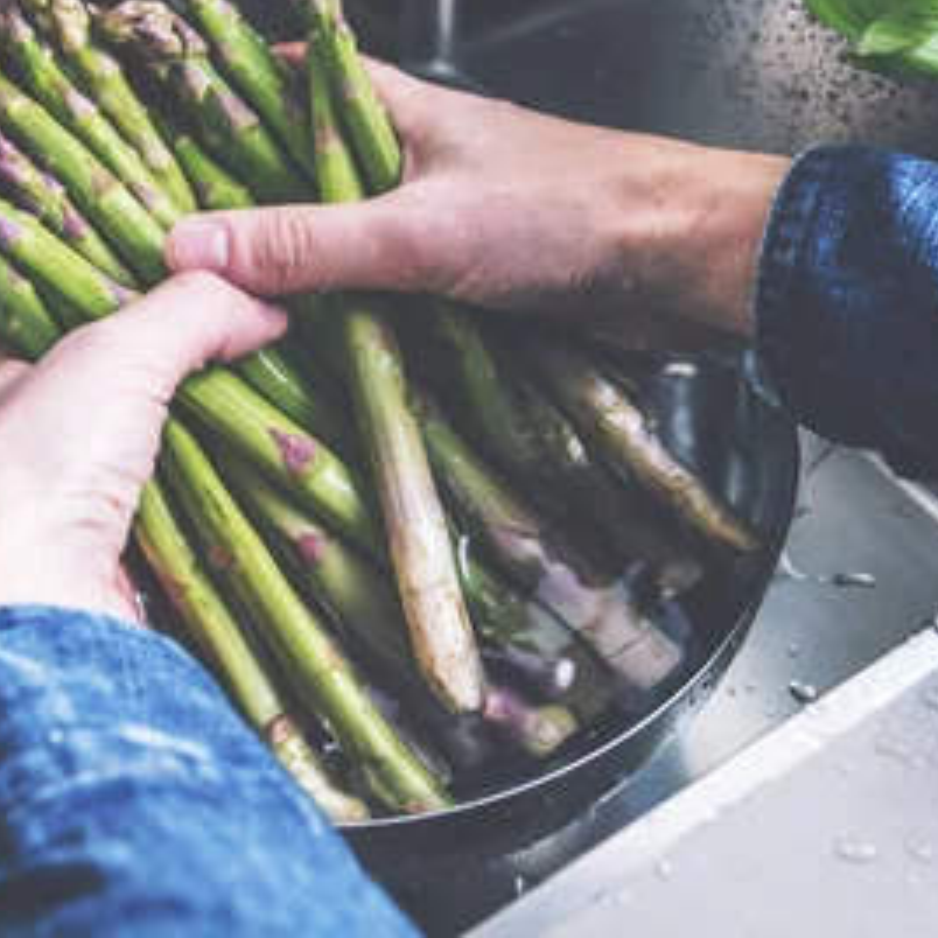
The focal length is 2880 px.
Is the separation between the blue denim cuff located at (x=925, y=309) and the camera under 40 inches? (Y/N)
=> Y
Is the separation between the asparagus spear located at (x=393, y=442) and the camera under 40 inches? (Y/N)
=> Y
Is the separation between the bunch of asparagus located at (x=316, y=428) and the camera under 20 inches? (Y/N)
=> N
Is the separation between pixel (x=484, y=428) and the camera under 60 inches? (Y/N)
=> Y
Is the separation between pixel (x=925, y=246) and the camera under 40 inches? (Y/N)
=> Y
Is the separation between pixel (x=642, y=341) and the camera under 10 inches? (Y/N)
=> N
